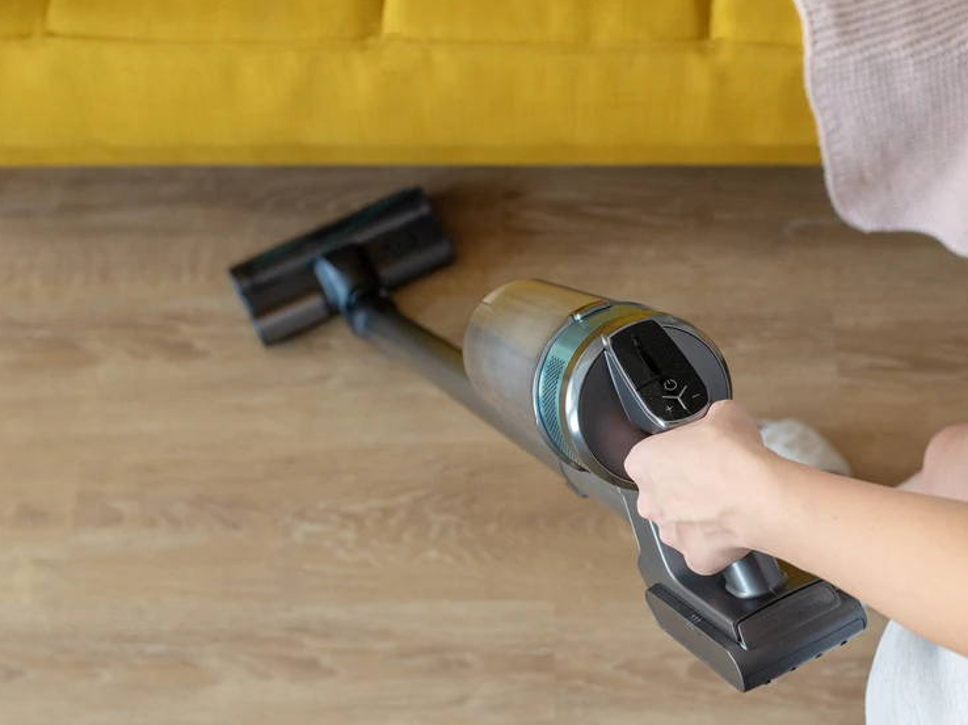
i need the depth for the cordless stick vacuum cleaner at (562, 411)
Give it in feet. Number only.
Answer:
4.7
